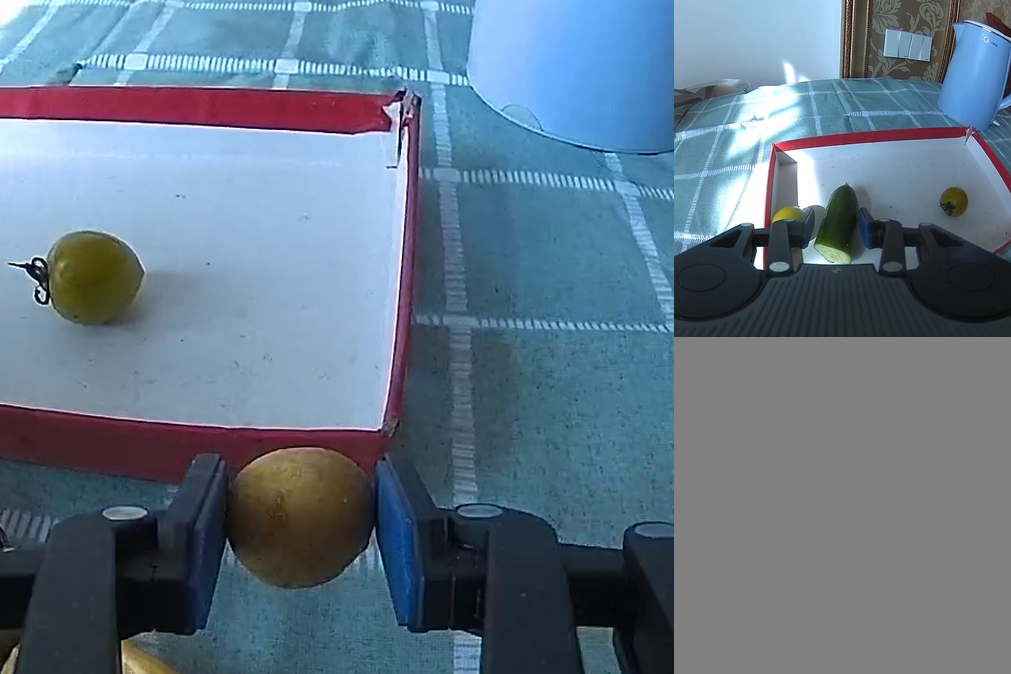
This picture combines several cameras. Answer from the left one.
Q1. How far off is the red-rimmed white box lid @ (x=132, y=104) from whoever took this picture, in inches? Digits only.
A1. 14.6

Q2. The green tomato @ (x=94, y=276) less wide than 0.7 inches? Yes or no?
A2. no

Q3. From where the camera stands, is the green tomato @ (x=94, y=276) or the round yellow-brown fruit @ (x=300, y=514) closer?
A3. round yellow-brown fruit

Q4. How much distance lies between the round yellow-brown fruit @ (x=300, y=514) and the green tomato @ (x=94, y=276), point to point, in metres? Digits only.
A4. 0.177

